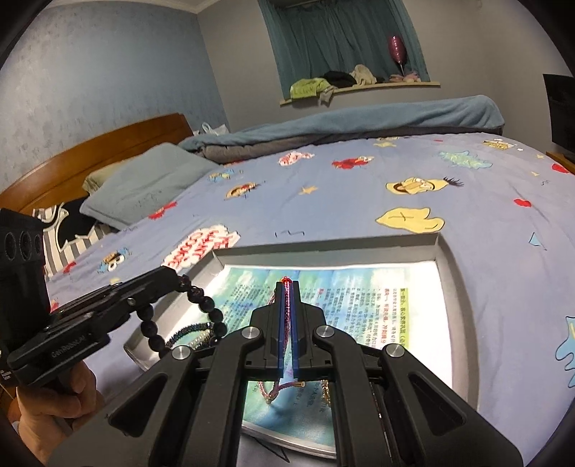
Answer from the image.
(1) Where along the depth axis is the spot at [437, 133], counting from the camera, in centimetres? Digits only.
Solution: 72.4
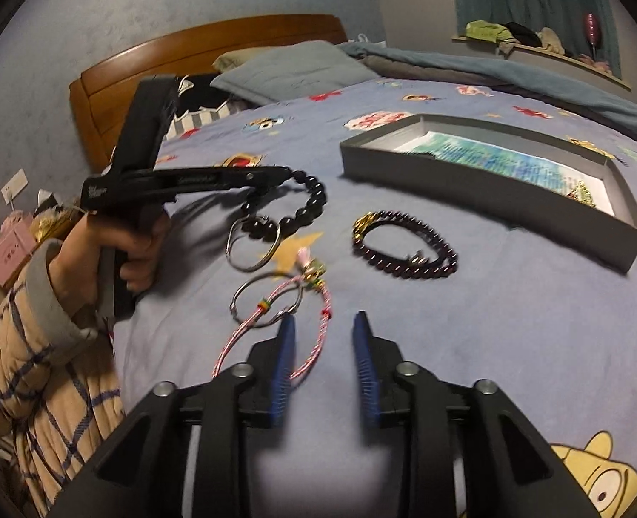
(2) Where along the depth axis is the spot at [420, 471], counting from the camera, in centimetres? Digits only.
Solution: 4.1
